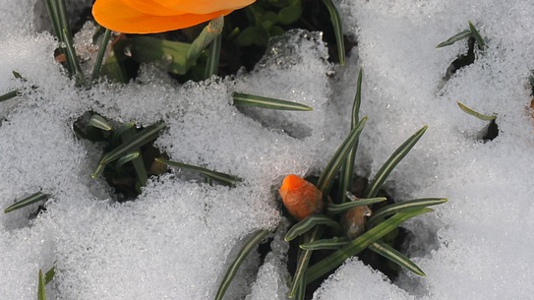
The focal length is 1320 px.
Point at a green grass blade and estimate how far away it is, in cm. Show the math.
Position in the image: (203, 172)
Edge pixels: (156, 158), (243, 181)
Size in the image = sqrt((243 - 156)^2 + (181 - 158)^2) = 90 px
Actual size ≈ 2.1 cm
Distance = focal length * actual size / size in the image = 1320 * 2.1 / 90 = 30.8 cm
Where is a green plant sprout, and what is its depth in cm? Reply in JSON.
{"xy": [338, 221], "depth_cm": 31.2}
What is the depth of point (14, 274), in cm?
30.5
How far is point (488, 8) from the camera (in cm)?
31.6
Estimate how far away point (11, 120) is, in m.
0.32
